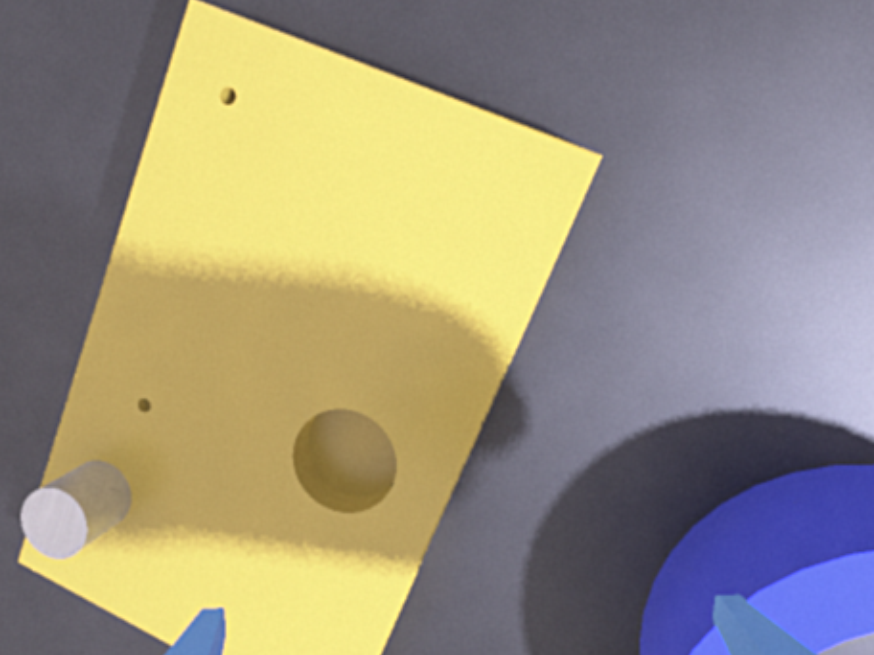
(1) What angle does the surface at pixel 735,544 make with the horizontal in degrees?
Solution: 90
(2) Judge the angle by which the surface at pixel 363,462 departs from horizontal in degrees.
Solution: 0
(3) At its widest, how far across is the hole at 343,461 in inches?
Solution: 1
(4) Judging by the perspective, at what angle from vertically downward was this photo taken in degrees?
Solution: 14
